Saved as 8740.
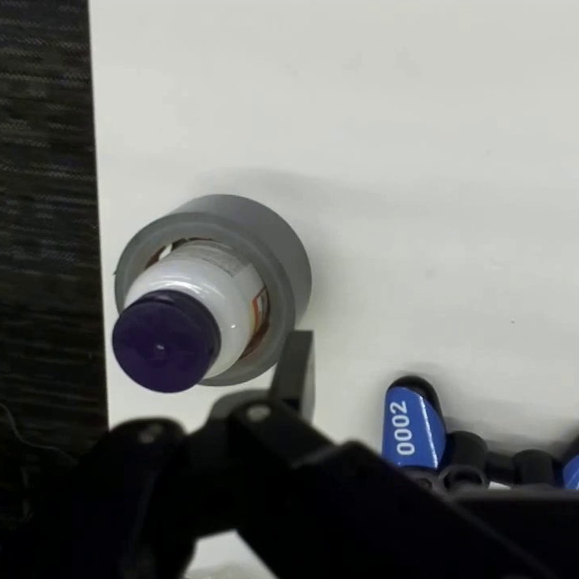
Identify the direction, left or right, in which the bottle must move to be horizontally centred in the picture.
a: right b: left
a

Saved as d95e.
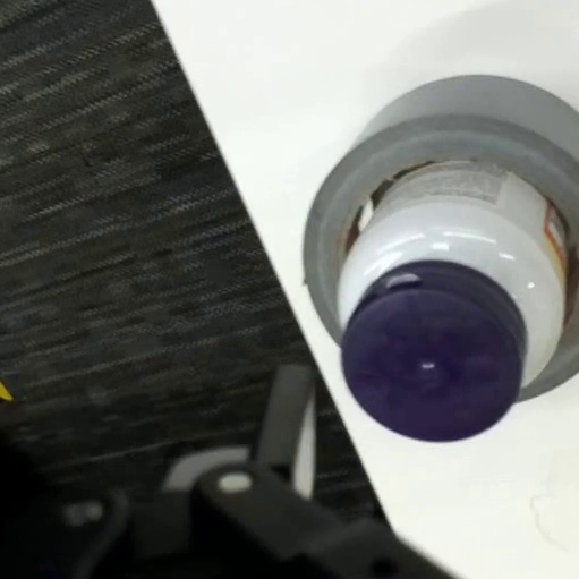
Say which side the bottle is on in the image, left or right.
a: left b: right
b

